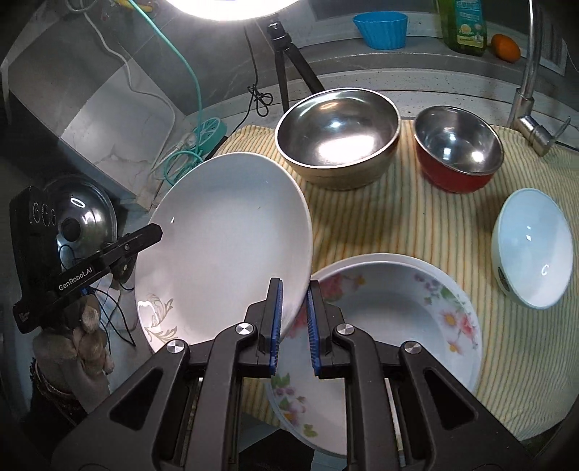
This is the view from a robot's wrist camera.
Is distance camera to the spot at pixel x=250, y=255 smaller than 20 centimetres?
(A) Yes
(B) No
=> A
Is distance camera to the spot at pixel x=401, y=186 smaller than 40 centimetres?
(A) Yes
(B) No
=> A
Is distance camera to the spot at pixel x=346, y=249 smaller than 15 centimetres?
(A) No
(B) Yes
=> A
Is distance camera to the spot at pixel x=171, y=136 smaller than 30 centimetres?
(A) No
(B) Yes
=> A
